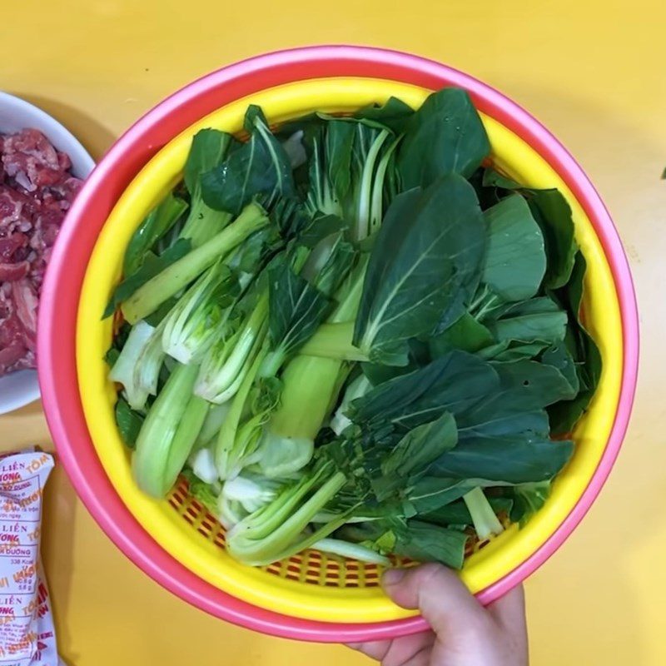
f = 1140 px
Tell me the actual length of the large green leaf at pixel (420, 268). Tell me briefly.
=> Around 93 mm long.
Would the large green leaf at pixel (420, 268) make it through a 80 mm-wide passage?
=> Yes.
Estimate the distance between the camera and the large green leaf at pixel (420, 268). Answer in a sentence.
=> The camera is 524 mm from the large green leaf at pixel (420, 268).
